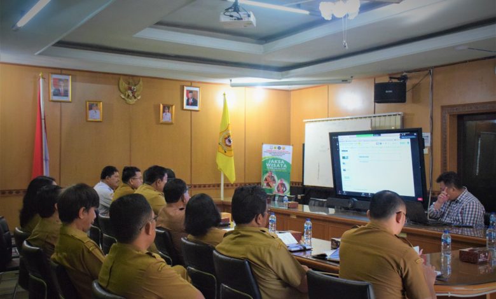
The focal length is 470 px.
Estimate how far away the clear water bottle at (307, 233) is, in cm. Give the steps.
Edges: (308, 218), (307, 247)
Physical size ≈ 22.9 cm
Size in pixels = sqrt((308 - 307)^2 + (247 - 218)^2) = 29 px
Distance from the camera = focal length * physical size / size in pixels = 470 * 22.9 / 29 = 371.1 cm
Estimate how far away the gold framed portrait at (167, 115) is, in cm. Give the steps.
Edges: (166, 104), (166, 123)
Physical size ≈ 34.1 cm
Size in pixels = 123 - 104 = 19 px
Distance from the camera = focal length * physical size / size in pixels = 470 * 34.1 / 19 = 843.5 cm
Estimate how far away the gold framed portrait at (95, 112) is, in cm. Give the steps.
Edges: (94, 100), (94, 121)
Physical size ≈ 33.2 cm
Size in pixels = 121 - 100 = 21 px
Distance from the camera = focal length * physical size / size in pixels = 470 * 33.2 / 21 = 743.0 cm
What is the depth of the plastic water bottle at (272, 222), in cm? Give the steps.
Edges: (272, 212), (272, 232)
Physical size ≈ 19.1 cm
Size in pixels = 232 - 212 = 20 px
Distance from the camera = focal length * physical size / size in pixels = 470 * 19.1 / 20 = 448.9 cm
